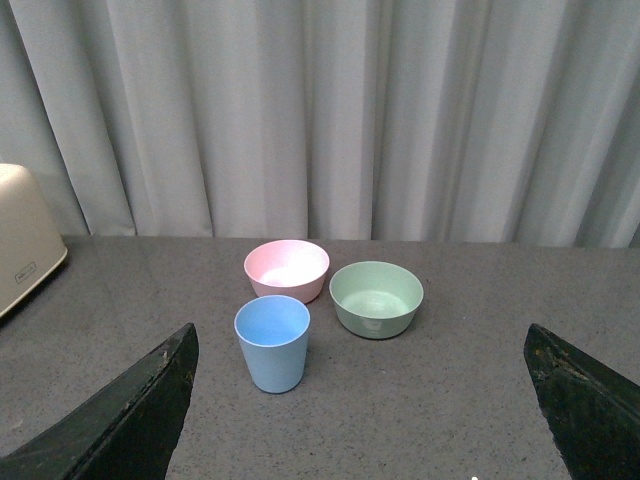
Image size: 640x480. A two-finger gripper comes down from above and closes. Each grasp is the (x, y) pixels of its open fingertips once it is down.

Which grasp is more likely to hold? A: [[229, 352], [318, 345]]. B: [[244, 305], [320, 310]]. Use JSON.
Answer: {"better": "A", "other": "slips"}

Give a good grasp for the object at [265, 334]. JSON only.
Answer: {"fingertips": [[230, 345], [316, 335]]}

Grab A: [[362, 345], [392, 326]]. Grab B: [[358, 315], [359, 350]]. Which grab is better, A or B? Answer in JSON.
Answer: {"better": "B", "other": "slips"}

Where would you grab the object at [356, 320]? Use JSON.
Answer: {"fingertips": [[397, 313], [402, 344]]}

